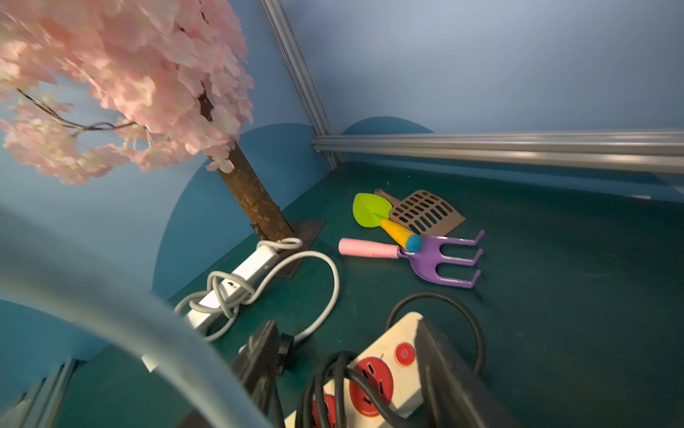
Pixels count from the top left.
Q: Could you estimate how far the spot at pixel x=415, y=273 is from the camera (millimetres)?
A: About 322 millimetres
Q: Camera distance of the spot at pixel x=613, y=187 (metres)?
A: About 0.303 metres
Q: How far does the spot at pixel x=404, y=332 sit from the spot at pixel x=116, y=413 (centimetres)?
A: About 42.7 centimetres
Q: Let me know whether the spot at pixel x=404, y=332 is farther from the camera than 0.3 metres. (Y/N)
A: N
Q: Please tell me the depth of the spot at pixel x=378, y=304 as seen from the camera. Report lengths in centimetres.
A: About 31.2 centimetres
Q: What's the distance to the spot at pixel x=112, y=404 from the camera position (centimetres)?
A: About 35.2 centimetres
